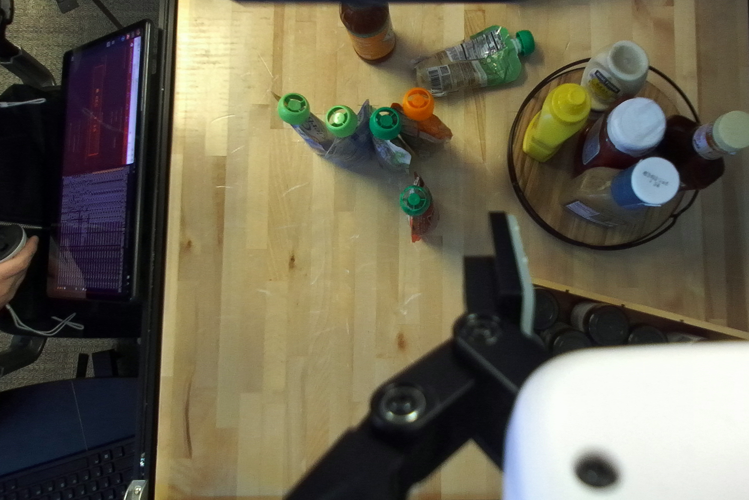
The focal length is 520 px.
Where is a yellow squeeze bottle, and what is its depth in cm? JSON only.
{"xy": [554, 125], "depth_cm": 55.5}
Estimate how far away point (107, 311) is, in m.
0.967
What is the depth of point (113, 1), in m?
1.562
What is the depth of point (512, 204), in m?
0.684
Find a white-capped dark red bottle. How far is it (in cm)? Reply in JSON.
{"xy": [635, 127], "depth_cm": 51.3}
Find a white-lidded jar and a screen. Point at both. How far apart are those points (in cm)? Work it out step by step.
White-lidded jar: at (604, 79), depth ≈ 55.6 cm
Screen: at (99, 160), depth ≈ 70.9 cm
Offset across the image ≈ 64.0 cm
Depth offset = 70.9 − 55.6 = 15.3 cm
Straight-line distance = √(offset across the image² + depth offset²) = √(64.0² + 15.3²) = 65.8 cm
